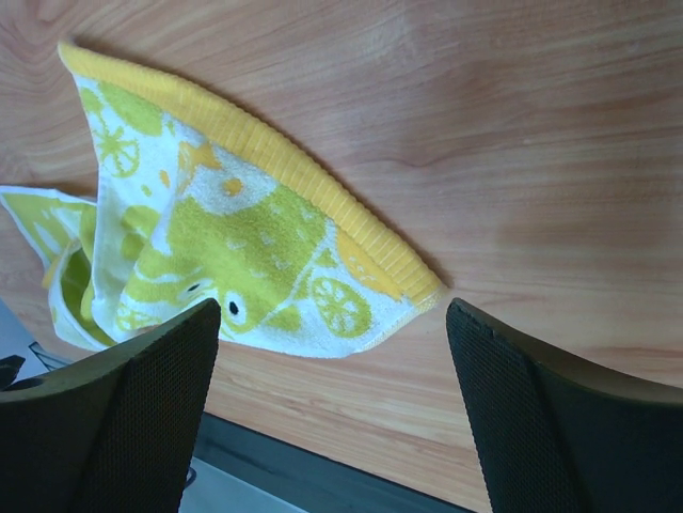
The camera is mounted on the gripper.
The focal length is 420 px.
- Do I correct left or right to get aligned with the yellow-green blotched towel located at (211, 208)? Reply in plain English.
- left
- Is the yellow-green blotched towel beyond where the jaws end up after a 4 inches advance along their pointing direction? Yes or no?
- no
